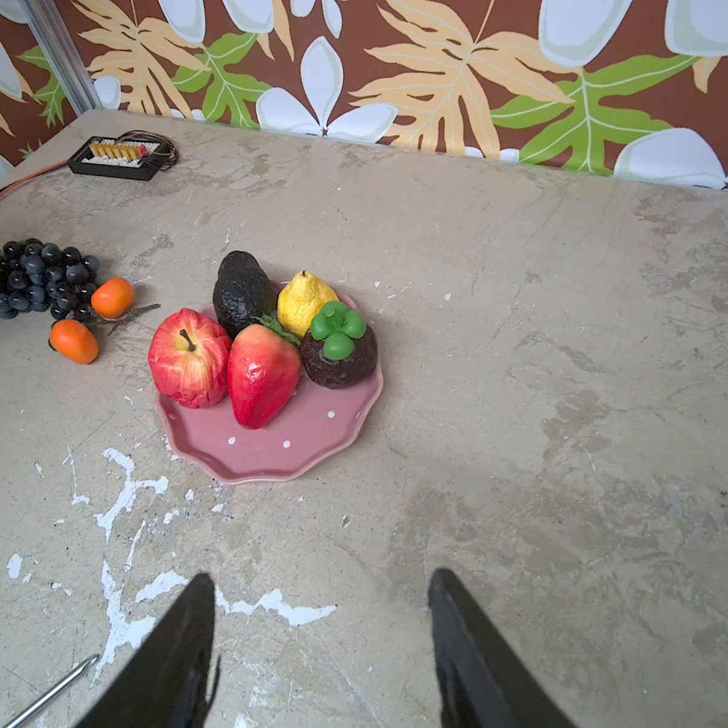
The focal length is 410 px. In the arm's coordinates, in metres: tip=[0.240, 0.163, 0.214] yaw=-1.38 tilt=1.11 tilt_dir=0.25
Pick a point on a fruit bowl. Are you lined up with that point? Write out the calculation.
Fruit bowl: at (317, 426)
Going straight down, the gripper lands at: (356, 653)
Offset right in the image ~ -0.021 m
Offset up in the image ~ 0.145 m
Image right, in the arm's axes = (cos(yaw), sin(yaw)) = (cos(-1.38), sin(-1.38)) = (0.190, -0.982)
Image up, in the arm's axes = (-sin(yaw), cos(yaw)) = (0.982, 0.190)
Move = offset right * image right + offset up * image up = -0.021 * (0.190, -0.982) + 0.145 * (0.982, 0.190) = (0.138, 0.048) m
New position = tip + move = (0.240, 0.163) + (0.138, 0.048) = (0.378, 0.211) m
Distance to move = sqrt(0.138**2 + 0.048**2) = 0.146 m
Lined up (within 0.02 m)? 0.146 >= 0.02, so no
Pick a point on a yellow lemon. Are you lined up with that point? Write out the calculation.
Yellow lemon: at (305, 294)
Going straight down, the gripper lands at: (356, 653)
Offset right in the image ~ -0.024 m
Offset up in the image ~ 0.232 m
Image right, in the arm's axes = (cos(yaw), sin(yaw)) = (cos(-1.38), sin(-1.38)) = (0.190, -0.982)
Image up, in the arm's axes = (-sin(yaw), cos(yaw)) = (0.982, 0.190)
Move = offset right * image right + offset up * image up = -0.024 * (0.190, -0.982) + 0.232 * (0.982, 0.190) = (0.223, 0.068) m
New position = tip + move = (0.240, 0.163) + (0.223, 0.068) = (0.463, 0.231) m
Distance to move = sqrt(0.223**2 + 0.068**2) = 0.233 m
Lined up (within 0.02 m)? 0.233 >= 0.02, so no
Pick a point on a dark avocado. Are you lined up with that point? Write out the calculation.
Dark avocado: at (244, 289)
Going straight down, the gripper lands at: (356, 653)
Offset right in the image ~ -0.077 m
Offset up in the image ~ 0.241 m
Image right, in the arm's axes = (cos(yaw), sin(yaw)) = (cos(-1.38), sin(-1.38)) = (0.190, -0.982)
Image up, in the arm's axes = (-sin(yaw), cos(yaw)) = (0.982, 0.190)
Move = offset right * image right + offset up * image up = -0.077 * (0.190, -0.982) + 0.241 * (0.982, 0.190) = (0.222, 0.121) m
New position = tip + move = (0.240, 0.163) + (0.222, 0.121) = (0.462, 0.284) m
Distance to move = sqrt(0.222**2 + 0.121**2) = 0.253 m
Lined up (within 0.02 m)? 0.253 >= 0.02, so no
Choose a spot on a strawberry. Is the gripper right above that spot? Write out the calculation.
Strawberry: at (265, 357)
Going straight down, the gripper lands at: (356, 653)
Offset right in the image ~ -0.053 m
Offset up in the image ~ 0.171 m
Image right, in the arm's axes = (cos(yaw), sin(yaw)) = (cos(-1.38), sin(-1.38)) = (0.190, -0.982)
Image up, in the arm's axes = (-sin(yaw), cos(yaw)) = (0.982, 0.190)
Move = offset right * image right + offset up * image up = -0.053 * (0.190, -0.982) + 0.171 * (0.982, 0.190) = (0.158, 0.085) m
New position = tip + move = (0.240, 0.163) + (0.158, 0.085) = (0.398, 0.248) m
Distance to move = sqrt(0.158**2 + 0.085**2) = 0.179 m
Lined up (within 0.02 m)? 0.179 >= 0.02, so no
